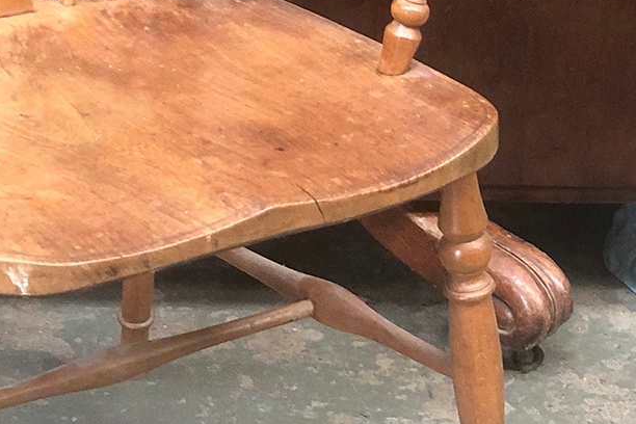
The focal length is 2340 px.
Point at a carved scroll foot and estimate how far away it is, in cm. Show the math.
Position in the image: (508, 267)
Endpoints: (369, 213), (568, 318)
Apparent size = √((568 − 369)² + (318 − 213)²) = 225 px
Actual size ≈ 21.0 cm
Depth = focal length × actual size ÷ apparent size = 2340 × 21.0 ÷ 225 = 218.4 cm
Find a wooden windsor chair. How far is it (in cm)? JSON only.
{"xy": [15, 55], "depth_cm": 186.1}
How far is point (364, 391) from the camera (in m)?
2.202
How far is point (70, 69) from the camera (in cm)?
183.9
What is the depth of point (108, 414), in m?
2.166
